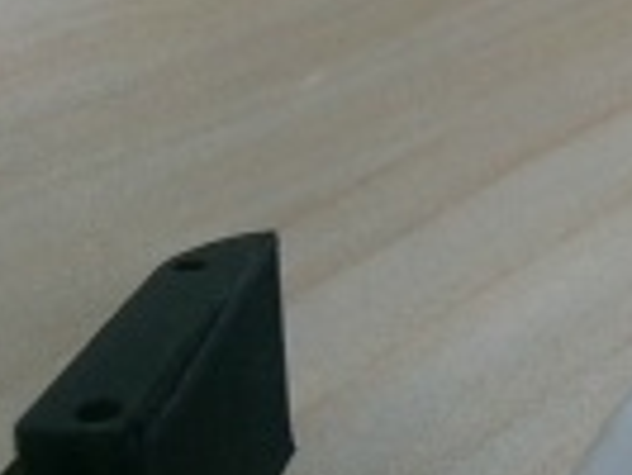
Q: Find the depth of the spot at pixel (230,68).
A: 15.1 centimeters
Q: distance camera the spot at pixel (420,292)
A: 13.2 centimeters
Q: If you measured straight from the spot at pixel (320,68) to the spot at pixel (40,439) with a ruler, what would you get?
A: 9.2 centimeters
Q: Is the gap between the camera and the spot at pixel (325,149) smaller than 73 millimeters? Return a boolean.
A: False
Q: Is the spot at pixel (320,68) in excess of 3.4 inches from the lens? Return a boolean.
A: True
